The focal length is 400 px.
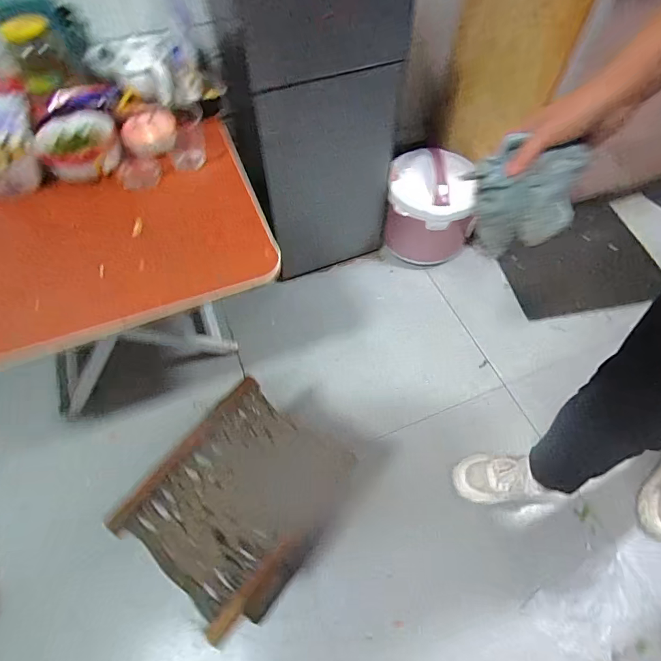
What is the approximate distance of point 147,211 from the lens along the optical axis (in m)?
0.636

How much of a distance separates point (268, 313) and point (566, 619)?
0.905m

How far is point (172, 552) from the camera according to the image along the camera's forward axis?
559mm

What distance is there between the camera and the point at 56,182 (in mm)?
679

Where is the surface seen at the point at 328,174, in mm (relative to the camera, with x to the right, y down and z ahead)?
(-5, -427, 1085)

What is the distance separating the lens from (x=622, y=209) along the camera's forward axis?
1.268 meters

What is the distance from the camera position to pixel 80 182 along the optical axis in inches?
26.63

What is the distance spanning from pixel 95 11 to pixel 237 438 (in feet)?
2.913

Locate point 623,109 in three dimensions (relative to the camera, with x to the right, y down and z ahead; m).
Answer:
(0.267, -0.202, 0.362)

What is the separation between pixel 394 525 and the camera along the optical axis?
808 mm

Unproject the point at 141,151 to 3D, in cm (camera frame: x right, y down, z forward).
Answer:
(-33.2, -31.4, 69.7)

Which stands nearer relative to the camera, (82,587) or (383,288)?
(82,587)

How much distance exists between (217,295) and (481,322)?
2.528ft

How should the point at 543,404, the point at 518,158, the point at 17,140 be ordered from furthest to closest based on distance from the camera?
the point at 543,404 → the point at 17,140 → the point at 518,158

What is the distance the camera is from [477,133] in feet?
3.445

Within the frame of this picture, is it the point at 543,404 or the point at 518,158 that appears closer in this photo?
the point at 518,158

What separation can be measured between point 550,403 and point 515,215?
2.066 feet

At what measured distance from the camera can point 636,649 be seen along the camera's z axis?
27.82 inches

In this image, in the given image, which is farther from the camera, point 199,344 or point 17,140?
point 199,344

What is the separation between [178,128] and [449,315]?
0.787 m

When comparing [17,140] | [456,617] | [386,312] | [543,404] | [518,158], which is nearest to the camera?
[518,158]

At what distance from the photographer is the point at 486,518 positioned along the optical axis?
0.831 meters
